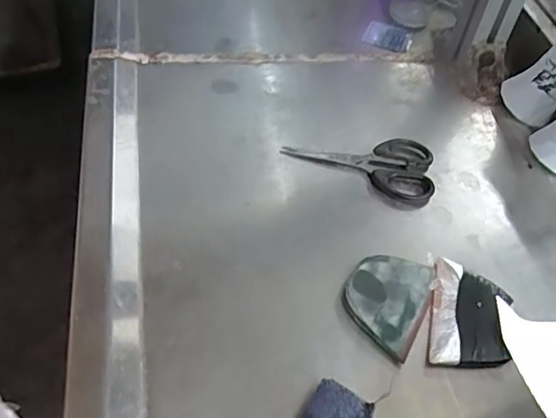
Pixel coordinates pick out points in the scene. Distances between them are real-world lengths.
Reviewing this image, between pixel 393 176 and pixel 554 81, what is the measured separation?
0.196 m

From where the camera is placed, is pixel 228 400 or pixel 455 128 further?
pixel 455 128

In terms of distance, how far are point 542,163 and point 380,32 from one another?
23.7 centimetres

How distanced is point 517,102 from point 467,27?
0.096 m

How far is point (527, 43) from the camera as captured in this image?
57.7 centimetres

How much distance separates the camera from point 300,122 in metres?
0.523

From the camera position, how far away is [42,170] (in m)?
1.246

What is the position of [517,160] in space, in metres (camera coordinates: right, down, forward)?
(0.228, -0.046, 0.513)

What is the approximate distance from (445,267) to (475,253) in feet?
0.140

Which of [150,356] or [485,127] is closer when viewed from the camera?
[150,356]

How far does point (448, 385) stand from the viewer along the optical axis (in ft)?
1.195

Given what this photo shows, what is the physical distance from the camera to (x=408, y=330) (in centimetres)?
38.2

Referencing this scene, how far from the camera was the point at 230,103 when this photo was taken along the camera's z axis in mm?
539

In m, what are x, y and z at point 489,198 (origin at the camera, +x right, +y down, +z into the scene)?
(0.188, -0.010, 0.481)

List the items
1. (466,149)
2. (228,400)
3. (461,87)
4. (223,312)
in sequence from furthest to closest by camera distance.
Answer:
(461,87)
(466,149)
(223,312)
(228,400)

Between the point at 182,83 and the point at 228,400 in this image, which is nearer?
the point at 228,400

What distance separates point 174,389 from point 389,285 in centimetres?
16.4

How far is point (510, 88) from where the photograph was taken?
55.6 centimetres

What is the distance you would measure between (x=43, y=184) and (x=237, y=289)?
3.070 ft

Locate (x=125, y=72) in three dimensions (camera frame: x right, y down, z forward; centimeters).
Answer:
(-15.0, -13.5, 54.1)

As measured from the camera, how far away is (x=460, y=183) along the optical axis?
0.486m

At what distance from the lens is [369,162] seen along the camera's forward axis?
0.488m

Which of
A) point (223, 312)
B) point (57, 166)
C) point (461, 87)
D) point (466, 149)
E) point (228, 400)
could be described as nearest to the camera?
point (228, 400)
